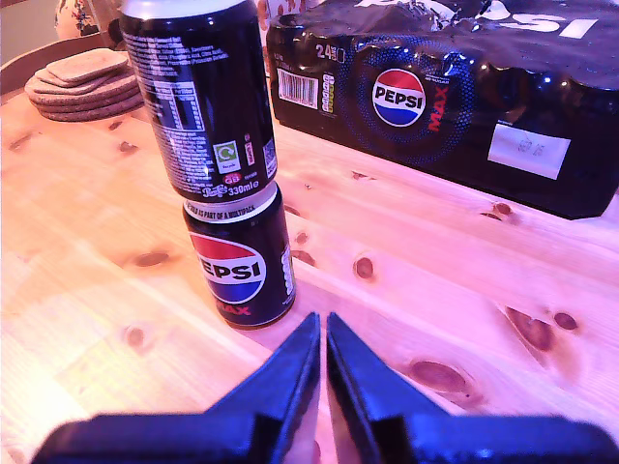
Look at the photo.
[request] Guess how far pixel [449, 276] is from the lens. I need it in millimetres.
[reply] 354
[request] Guess how far pixel [254, 319] is from the lens. I need it in millimetres.
[reply] 320
[request] Guess how far pixel [597, 74] is from the lens. I need it in millimetres.
[reply] 343
